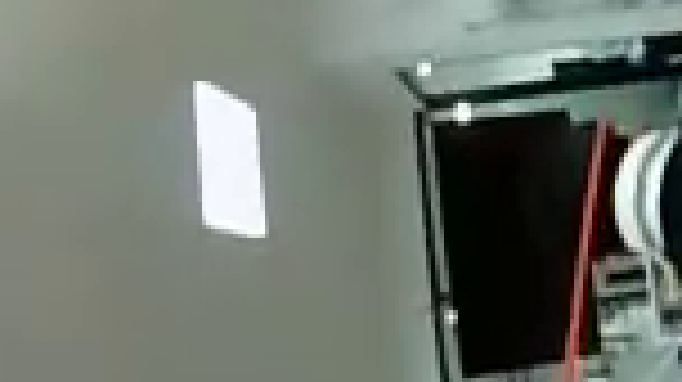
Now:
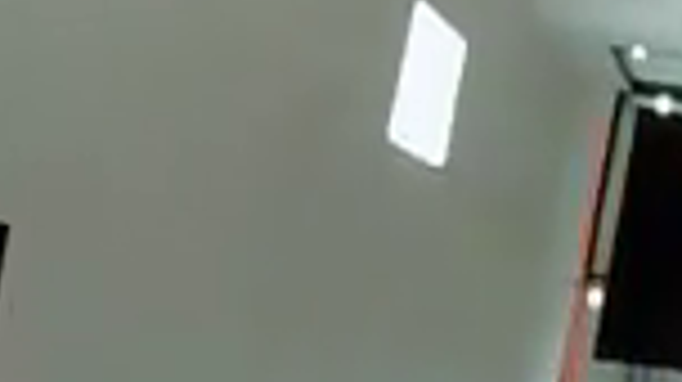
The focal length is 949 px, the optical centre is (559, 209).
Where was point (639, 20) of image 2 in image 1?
[416, 37]
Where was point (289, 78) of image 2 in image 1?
[93, 195]
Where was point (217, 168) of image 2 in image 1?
[50, 304]
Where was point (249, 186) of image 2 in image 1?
[85, 312]
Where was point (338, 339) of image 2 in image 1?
out of view
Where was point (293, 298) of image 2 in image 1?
out of view
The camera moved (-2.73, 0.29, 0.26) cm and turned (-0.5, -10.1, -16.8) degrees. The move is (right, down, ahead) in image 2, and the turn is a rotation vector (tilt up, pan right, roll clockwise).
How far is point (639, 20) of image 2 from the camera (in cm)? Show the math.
In image 1: (416, 37)
Lens distortion: small
Corrected for the turn = (416, 37) rotated by (0.5, 10.1, 16.8) degrees = (639, 20)
Disparity in x = 639 - 639 = 0 px, too small to triangulate
Estimated depth ≈ 497.5 cm
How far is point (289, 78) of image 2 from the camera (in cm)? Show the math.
In image 1: (93, 195)
Lens distortion: too large to triangulate
Estimated depth ≈ 288.6 cm
